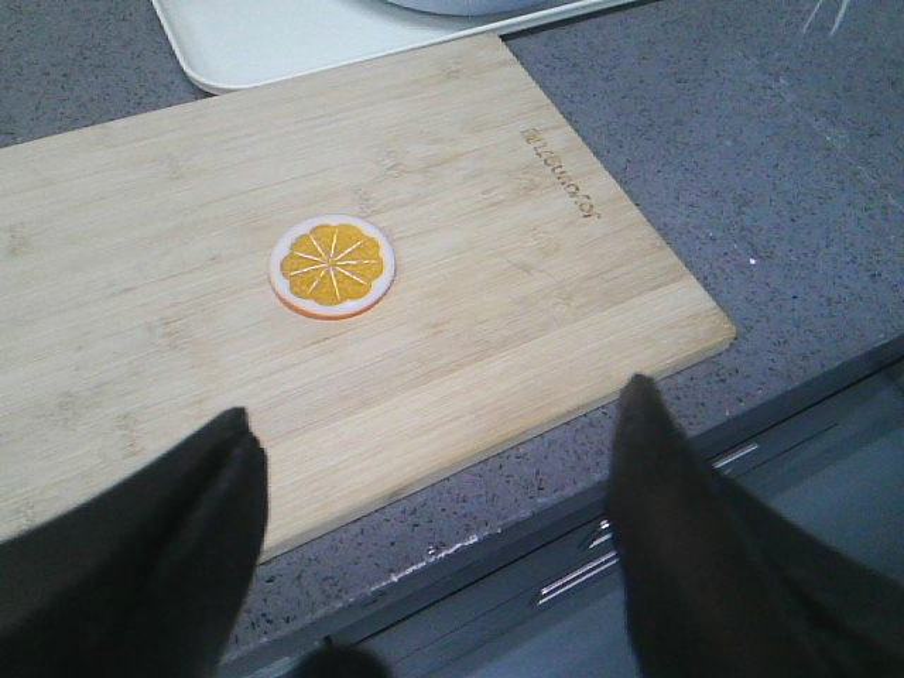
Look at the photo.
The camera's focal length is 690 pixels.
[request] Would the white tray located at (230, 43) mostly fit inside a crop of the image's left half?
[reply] yes
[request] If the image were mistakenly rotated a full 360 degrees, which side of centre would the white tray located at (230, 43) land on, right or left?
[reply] left
